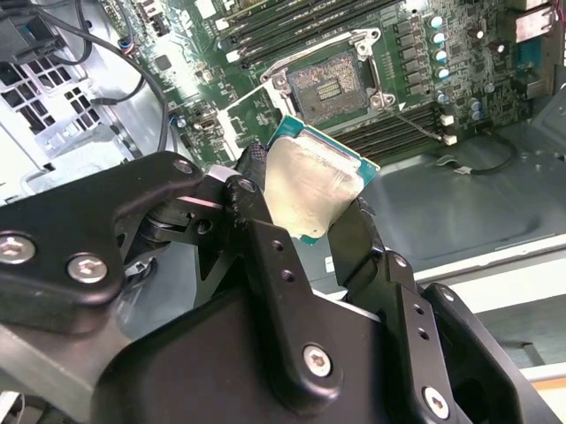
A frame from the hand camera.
(1) camera to pixel (106, 27) distance pls
(Unit: centimeters)
Solution: 28.4 centimetres
(2) From the camera's point of view, which is nearer: pixel (477, 251) or pixel (489, 154)?
Solution: pixel (477, 251)
(3) What is the depth value of pixel (528, 109) (centimeters)?
Solution: 30.3 centimetres
(4) Find the real distance, not the image one, between pixel (489, 154) and pixel (49, 163). (Unit: centimeters)
Solution: 35.4 centimetres
(5) Give me the range from the camera to pixel (497, 142). (Unit: centimeters)
Solution: 30.2 centimetres
(6) Depth of pixel (437, 13) from the viewer (centimeters)?
Solution: 26.5 centimetres
(7) What is the depth value of pixel (49, 163) (centimeters)?
Solution: 26.0 centimetres
